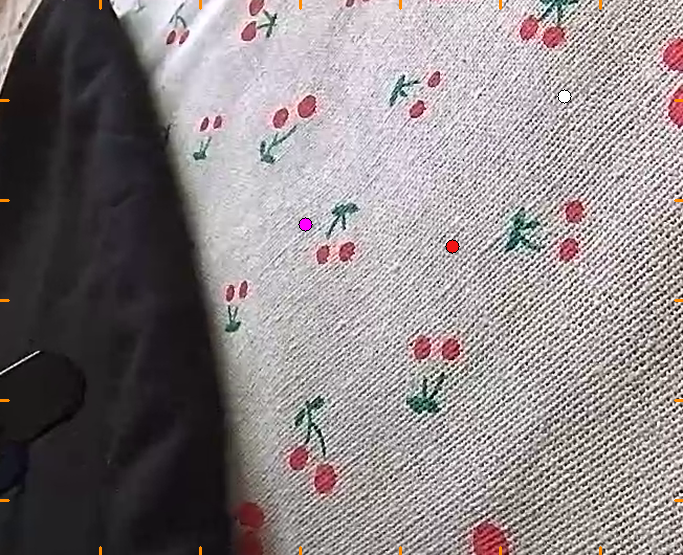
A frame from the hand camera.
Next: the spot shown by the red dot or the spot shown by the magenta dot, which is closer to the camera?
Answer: spot shown by the red dot
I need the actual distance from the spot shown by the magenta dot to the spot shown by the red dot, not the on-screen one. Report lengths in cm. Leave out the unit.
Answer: 4.3
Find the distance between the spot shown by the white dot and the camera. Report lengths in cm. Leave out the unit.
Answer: 12.5
